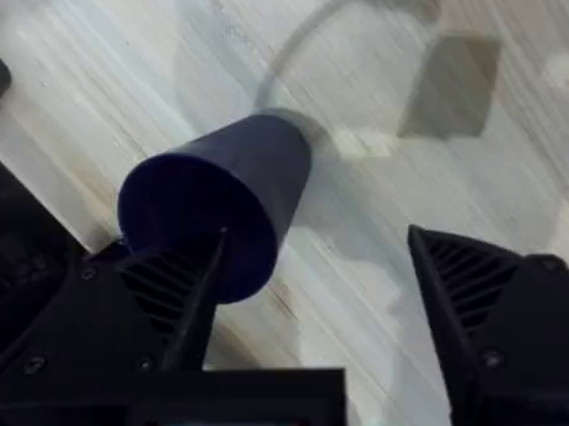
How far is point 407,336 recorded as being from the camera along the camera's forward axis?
1.033ft

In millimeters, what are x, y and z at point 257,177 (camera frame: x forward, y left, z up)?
(185, 11, 15)

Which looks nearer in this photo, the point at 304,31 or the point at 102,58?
the point at 304,31

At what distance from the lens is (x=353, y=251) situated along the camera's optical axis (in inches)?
11.68

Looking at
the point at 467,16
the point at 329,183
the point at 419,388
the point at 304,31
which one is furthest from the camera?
the point at 419,388

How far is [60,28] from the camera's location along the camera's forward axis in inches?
11.33

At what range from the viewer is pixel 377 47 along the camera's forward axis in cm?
23.6

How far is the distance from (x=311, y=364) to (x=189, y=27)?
0.837 ft

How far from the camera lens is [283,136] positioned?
0.24 metres

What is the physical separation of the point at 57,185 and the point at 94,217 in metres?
0.04

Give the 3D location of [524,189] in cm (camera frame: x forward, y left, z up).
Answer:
(24.5, -13.5, 1.3)

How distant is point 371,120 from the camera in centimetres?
25.4

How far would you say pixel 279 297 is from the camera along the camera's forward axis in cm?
33.3

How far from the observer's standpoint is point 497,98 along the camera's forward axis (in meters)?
0.23

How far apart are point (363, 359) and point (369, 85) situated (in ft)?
0.66

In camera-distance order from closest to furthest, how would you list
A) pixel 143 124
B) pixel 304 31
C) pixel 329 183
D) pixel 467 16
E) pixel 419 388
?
1. pixel 467 16
2. pixel 304 31
3. pixel 329 183
4. pixel 143 124
5. pixel 419 388

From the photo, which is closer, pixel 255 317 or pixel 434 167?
pixel 434 167

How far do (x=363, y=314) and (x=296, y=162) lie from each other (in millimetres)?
136

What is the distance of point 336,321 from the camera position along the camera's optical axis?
0.33 m

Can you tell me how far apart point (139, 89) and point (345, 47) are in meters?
0.14

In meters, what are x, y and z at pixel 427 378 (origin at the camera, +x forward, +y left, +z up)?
(0.327, -0.105, -0.122)

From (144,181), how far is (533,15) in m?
0.20

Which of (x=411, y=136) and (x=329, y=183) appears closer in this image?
(x=411, y=136)
